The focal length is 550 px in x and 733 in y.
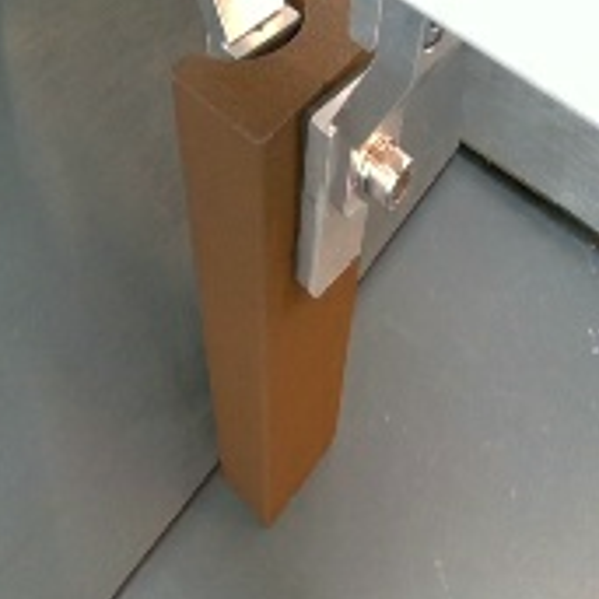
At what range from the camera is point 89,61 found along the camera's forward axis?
0.196m

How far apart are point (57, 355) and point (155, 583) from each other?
8.0cm

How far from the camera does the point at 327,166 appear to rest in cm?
12.2

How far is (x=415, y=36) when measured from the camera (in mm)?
99

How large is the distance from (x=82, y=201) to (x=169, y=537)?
10.8 centimetres

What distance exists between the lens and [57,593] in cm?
18.7

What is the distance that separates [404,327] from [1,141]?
19.3cm

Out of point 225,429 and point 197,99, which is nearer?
point 197,99

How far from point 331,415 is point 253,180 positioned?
4.91 inches

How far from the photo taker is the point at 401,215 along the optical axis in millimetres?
305

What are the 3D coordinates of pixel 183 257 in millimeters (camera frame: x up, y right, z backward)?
(13, -47, -221)

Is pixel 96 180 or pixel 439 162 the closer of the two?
pixel 96 180

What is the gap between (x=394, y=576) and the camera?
22.3 cm

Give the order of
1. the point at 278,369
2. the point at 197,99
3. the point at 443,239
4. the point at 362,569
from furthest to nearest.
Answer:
1. the point at 443,239
2. the point at 362,569
3. the point at 278,369
4. the point at 197,99

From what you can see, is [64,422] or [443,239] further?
[443,239]

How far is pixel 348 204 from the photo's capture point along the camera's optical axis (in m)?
0.124

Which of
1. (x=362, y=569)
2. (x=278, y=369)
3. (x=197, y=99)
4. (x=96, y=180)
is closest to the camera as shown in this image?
(x=197, y=99)

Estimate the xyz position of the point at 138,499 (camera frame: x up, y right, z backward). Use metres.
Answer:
(-0.058, -0.063, -0.207)

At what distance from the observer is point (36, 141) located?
18.4 cm

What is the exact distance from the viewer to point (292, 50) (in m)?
0.132

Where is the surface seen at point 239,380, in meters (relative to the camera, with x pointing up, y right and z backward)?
(-0.020, -0.020, -0.179)

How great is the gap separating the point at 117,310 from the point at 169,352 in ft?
0.083

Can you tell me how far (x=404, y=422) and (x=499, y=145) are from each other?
0.152 metres
